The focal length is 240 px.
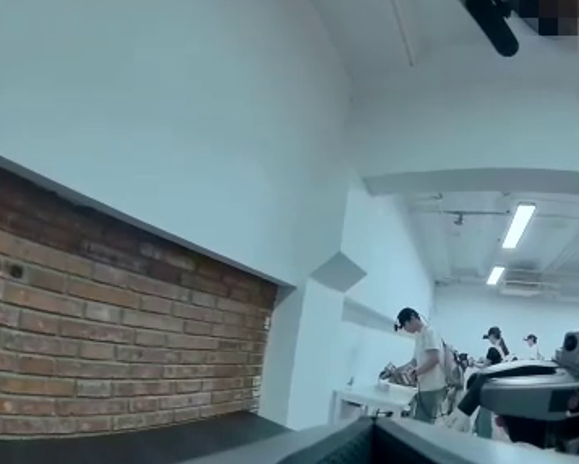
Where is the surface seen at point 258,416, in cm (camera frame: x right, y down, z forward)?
(-19.8, 83.8, 97.4)

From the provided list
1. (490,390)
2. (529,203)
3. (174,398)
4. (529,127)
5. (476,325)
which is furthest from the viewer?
(476,325)

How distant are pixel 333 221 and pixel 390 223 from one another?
1505mm

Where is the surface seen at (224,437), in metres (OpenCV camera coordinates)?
(-0.296, 0.726, 0.735)

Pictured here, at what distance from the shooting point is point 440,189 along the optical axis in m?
1.306

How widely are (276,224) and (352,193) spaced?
1.512 ft

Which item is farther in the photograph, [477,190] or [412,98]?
[412,98]

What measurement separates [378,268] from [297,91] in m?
1.614

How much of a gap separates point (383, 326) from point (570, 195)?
2.934m

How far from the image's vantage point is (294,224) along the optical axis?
126.9 cm

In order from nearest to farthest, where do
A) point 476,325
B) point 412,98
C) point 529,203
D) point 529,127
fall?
1. point 529,127
2. point 412,98
3. point 529,203
4. point 476,325

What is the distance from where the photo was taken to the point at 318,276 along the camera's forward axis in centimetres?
126.8

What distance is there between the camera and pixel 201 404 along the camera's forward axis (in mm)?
878

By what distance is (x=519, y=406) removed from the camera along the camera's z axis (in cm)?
9.7

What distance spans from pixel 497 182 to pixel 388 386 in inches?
76.91

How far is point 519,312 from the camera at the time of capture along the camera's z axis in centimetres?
342.9

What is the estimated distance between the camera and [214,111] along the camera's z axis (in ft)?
3.093

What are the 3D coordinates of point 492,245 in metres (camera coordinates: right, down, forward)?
(3.416, 0.060, 3.297)

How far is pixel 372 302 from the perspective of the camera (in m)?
1.998

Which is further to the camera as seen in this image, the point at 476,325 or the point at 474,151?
the point at 476,325

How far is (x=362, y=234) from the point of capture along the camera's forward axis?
4.578ft

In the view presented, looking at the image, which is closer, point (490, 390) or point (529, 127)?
point (490, 390)

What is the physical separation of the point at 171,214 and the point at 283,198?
0.543 m
